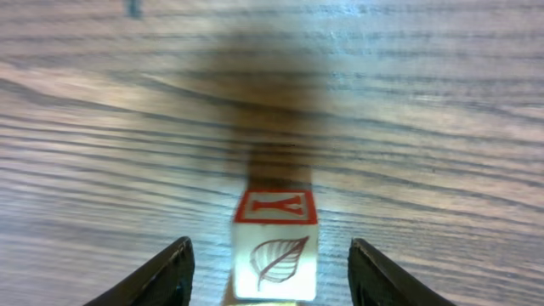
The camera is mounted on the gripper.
Could you check which is nearer to the camera, the spot at (130, 144) or the white block at (274, 256)?
a. the white block at (274, 256)
b. the spot at (130, 144)
a
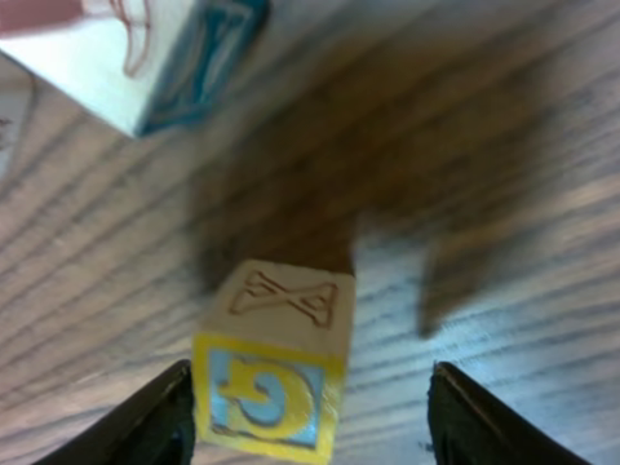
Could you check which is nearer to the camera, the spot at (32, 103) or the yellow block at (274, 362)?
a. the yellow block at (274, 362)
b. the spot at (32, 103)
a
